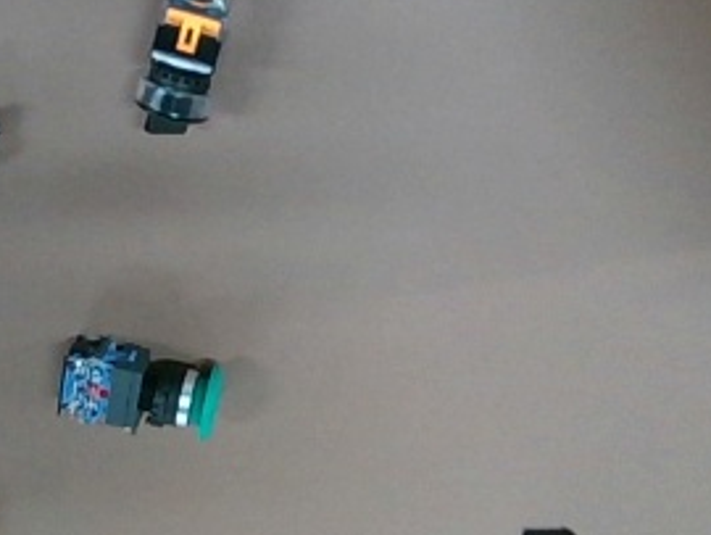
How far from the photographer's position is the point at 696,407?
55.3cm

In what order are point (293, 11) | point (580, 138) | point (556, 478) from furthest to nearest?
point (556, 478)
point (580, 138)
point (293, 11)

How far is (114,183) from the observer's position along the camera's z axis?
49.2 cm

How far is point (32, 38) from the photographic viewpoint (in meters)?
0.464

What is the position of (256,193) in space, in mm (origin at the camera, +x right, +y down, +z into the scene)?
(-49, -37, 498)

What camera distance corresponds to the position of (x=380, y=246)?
0.511 m

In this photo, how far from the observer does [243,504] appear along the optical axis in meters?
0.564

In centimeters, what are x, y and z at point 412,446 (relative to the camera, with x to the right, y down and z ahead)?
(2.9, 9.4, 55.5)

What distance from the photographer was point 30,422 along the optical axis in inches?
21.26

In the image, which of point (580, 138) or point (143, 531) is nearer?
point (580, 138)

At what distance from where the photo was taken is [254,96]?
480mm

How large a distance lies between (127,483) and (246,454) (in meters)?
0.067

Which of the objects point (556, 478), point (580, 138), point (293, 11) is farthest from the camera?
point (556, 478)

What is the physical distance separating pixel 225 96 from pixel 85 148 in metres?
0.073

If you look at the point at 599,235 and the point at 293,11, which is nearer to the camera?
the point at 293,11

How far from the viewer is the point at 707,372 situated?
545mm

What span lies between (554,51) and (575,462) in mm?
222

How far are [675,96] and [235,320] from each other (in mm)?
242

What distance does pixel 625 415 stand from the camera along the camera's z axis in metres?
0.553

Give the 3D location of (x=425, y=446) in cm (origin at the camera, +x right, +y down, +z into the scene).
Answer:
(3.6, 9.4, 55.5)

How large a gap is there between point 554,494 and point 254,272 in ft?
0.673

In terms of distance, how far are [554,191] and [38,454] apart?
0.997 ft

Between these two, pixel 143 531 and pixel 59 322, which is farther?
pixel 143 531
